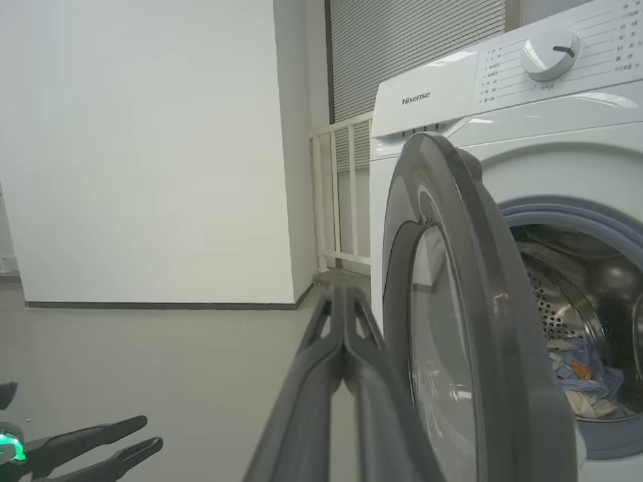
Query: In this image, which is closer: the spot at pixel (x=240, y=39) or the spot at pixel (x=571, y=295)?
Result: The spot at pixel (x=571, y=295).
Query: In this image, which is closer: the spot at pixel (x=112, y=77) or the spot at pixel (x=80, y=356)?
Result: The spot at pixel (x=80, y=356).
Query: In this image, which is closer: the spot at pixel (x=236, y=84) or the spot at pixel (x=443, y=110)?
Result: The spot at pixel (x=443, y=110).
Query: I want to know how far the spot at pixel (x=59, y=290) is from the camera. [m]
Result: 1.79 m.
